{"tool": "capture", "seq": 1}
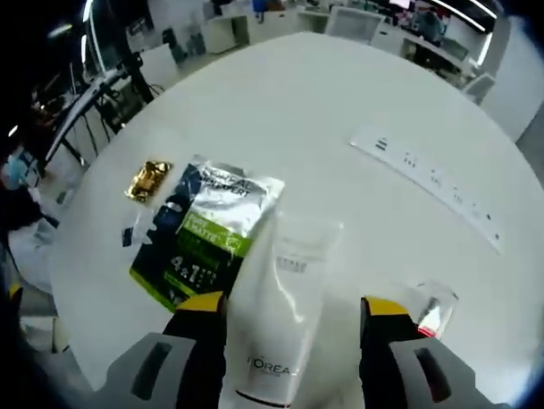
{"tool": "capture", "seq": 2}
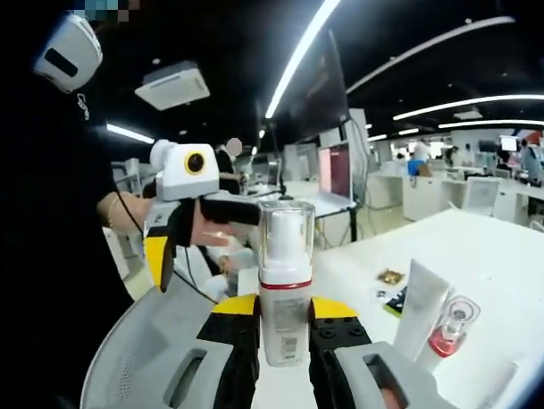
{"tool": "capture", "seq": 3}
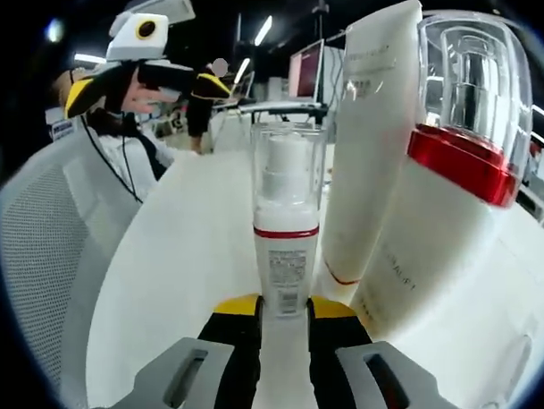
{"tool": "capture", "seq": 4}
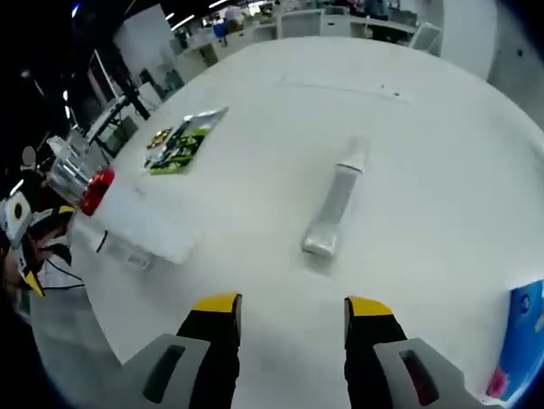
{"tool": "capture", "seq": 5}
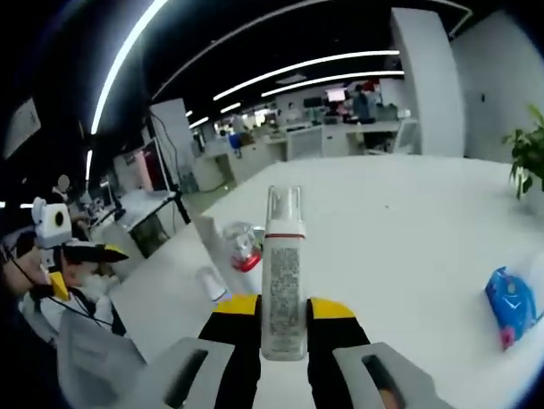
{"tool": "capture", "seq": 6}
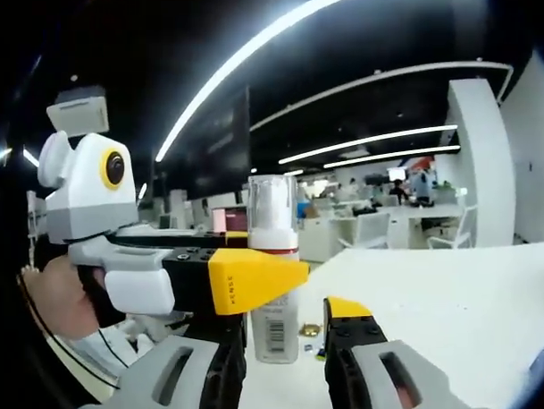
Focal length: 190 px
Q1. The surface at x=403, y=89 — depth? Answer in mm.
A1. Approximately 2295 mm.

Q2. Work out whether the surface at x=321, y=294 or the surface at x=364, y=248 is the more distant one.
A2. The surface at x=364, y=248.

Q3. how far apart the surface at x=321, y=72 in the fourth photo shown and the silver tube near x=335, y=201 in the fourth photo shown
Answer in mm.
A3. Approximately 347 mm.

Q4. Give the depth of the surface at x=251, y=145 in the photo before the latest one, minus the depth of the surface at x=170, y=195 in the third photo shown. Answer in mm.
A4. 2529 mm.

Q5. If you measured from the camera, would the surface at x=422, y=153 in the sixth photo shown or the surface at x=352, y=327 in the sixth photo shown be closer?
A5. The surface at x=352, y=327 in the sixth photo shown.

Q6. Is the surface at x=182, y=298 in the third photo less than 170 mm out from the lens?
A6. Yes.

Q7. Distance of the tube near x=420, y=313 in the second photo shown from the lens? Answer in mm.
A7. Approximately 125 mm.

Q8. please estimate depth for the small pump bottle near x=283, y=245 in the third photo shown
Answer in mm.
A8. Approximately 72 mm.

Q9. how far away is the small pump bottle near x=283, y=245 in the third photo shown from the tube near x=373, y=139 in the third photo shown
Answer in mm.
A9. Approximately 57 mm.

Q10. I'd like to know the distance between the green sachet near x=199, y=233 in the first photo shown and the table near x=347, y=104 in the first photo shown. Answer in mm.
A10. Approximately 266 mm.

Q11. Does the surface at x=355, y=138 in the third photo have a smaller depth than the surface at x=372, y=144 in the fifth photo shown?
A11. Yes.

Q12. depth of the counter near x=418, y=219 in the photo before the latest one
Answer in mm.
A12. Approximately 364 mm.

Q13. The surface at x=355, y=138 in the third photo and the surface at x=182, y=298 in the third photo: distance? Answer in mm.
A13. Approximately 162 mm.

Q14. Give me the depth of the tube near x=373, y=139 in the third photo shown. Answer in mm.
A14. Approximately 67 mm.

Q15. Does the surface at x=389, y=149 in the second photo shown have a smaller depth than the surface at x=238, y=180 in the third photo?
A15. No.

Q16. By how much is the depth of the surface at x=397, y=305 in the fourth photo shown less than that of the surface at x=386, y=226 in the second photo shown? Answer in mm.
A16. 2433 mm.

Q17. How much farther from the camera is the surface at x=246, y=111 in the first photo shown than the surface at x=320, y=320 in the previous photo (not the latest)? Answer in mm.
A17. 174 mm.

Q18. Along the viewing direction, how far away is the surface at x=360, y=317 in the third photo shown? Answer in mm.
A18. Approximately 74 mm.

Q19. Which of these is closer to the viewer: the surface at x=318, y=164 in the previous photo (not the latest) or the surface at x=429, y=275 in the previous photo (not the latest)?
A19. The surface at x=429, y=275 in the previous photo (not the latest).

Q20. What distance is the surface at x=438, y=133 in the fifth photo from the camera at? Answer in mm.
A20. Approximately 1691 mm.

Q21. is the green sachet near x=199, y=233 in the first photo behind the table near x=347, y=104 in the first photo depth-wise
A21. No.

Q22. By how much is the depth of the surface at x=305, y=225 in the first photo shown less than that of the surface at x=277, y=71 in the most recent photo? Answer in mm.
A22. 2032 mm.

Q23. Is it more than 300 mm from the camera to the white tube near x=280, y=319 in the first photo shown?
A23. No.

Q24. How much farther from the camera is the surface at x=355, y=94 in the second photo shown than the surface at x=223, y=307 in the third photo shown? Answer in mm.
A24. 3557 mm.

